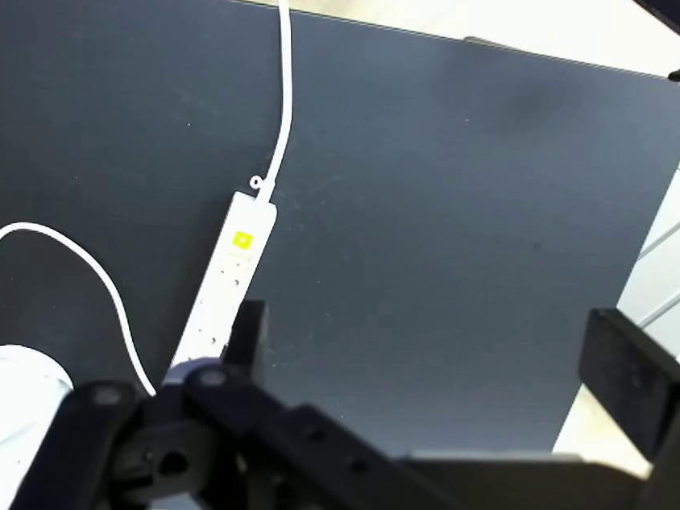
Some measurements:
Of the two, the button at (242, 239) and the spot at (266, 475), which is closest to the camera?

The spot at (266, 475) is closest.

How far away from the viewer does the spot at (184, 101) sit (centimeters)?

Approximately 61.3 centimeters.

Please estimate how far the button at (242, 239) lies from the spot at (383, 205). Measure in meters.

Straight line: 0.166 meters.

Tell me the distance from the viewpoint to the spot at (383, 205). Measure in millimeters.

Maybe 685 millimeters.

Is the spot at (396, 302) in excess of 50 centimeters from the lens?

yes

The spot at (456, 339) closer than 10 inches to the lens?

no

